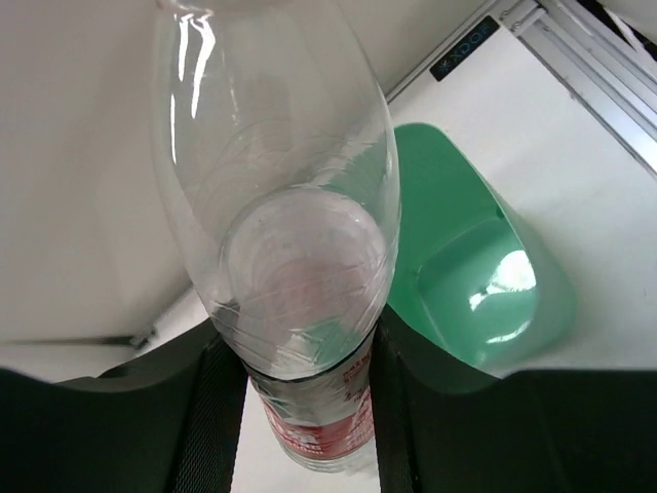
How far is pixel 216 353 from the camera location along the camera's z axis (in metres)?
0.093

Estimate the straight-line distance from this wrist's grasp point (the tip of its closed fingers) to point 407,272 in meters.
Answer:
0.425

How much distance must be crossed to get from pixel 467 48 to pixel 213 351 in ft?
2.116

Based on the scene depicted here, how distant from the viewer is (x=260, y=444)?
72.8 cm

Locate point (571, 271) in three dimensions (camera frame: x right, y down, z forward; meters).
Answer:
(0.284, 0.022, 0.467)

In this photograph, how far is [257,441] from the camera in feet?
2.404

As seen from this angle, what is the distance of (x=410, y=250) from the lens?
52.7 centimetres

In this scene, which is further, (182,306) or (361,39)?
(182,306)

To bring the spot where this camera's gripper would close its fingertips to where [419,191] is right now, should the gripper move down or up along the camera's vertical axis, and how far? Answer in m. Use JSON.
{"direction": "up", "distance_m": 0.081}

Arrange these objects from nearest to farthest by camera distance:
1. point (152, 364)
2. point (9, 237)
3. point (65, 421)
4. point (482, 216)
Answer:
1. point (65, 421)
2. point (152, 364)
3. point (482, 216)
4. point (9, 237)

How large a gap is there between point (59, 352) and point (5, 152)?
2.028 feet

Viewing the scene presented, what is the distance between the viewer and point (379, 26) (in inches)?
22.16

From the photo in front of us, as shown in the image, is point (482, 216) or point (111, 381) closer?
point (111, 381)

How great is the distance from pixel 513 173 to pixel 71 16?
0.550m

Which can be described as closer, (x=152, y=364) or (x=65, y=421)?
(x=65, y=421)

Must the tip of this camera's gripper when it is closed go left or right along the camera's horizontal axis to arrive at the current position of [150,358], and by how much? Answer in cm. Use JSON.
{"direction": "left", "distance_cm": 3.1}

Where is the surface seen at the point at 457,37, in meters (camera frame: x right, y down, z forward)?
(0.196, -0.328, 0.608)

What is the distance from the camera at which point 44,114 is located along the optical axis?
50.8 centimetres

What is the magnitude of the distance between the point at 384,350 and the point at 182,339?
0.049 meters

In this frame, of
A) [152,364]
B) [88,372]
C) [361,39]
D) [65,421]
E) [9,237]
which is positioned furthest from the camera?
[88,372]

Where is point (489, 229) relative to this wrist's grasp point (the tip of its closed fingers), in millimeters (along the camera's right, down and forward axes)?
(215, -47, 371)

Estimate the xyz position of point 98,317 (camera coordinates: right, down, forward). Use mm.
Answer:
(-568, 160, 981)

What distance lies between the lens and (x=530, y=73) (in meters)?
0.531

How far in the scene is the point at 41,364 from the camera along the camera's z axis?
3.044ft

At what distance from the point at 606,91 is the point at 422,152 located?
296 millimetres

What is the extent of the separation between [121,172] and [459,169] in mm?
517

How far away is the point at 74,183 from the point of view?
2.016 ft
